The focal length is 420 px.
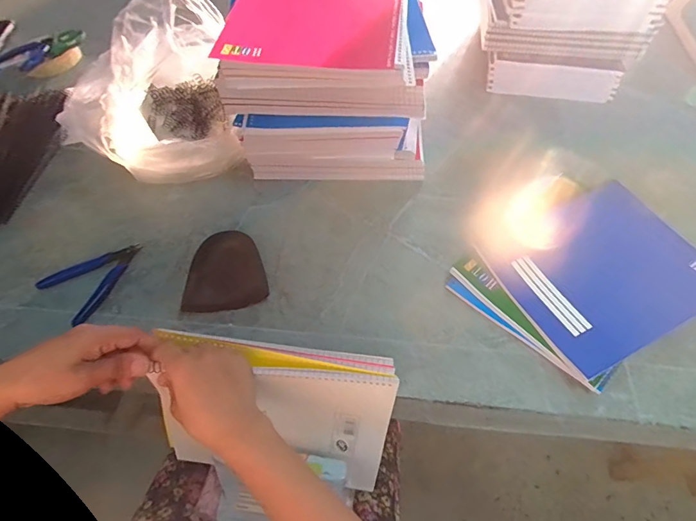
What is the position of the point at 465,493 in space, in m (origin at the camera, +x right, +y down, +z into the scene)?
(0.328, 0.654, 1.180)

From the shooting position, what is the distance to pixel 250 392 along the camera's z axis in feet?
1.22

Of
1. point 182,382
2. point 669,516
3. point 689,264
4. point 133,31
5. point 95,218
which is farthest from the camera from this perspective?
point 669,516

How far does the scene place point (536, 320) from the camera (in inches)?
19.18

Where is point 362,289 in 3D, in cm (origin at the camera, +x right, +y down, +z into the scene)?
(1.8, 3.6, 53.1)

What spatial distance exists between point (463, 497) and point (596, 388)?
89.9 cm

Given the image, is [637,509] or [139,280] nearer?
[139,280]

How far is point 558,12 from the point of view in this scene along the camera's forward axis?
2.050ft

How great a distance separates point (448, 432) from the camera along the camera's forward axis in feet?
4.12

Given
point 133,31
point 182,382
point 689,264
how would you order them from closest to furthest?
point 182,382
point 689,264
point 133,31

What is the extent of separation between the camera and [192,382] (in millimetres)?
359

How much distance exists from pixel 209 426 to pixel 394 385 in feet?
0.58

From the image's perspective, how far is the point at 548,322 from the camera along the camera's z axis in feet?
1.58

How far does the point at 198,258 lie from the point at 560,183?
50.8 centimetres

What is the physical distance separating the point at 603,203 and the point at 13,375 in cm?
69.7

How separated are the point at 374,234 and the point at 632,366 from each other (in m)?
0.34

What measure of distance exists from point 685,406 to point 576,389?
0.11m

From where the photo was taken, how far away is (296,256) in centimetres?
55.8

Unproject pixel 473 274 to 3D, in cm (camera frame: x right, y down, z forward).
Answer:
(15.5, 1.7, 52.0)

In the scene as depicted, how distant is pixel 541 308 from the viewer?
49.2 centimetres

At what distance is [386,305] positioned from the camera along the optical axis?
51.9 cm

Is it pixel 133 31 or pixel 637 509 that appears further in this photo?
pixel 637 509
